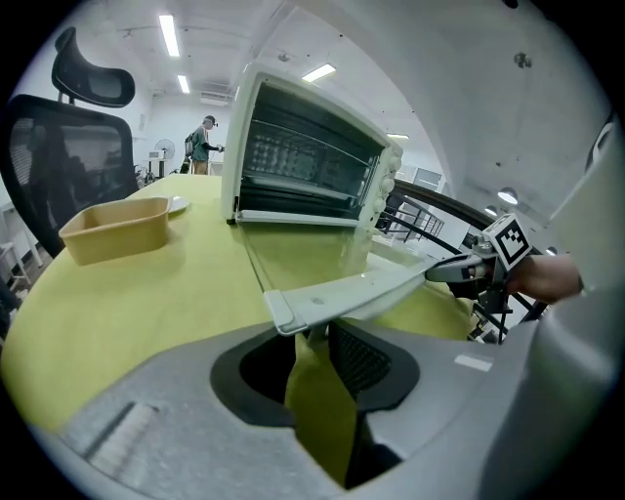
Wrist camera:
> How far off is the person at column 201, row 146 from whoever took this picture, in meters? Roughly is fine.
1.90m
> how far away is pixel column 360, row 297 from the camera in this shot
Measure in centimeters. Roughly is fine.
12cm
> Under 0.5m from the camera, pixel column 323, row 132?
yes
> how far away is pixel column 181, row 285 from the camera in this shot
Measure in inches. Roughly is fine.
5in
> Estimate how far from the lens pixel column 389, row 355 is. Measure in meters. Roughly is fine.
0.05m
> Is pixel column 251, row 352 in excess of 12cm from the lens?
no
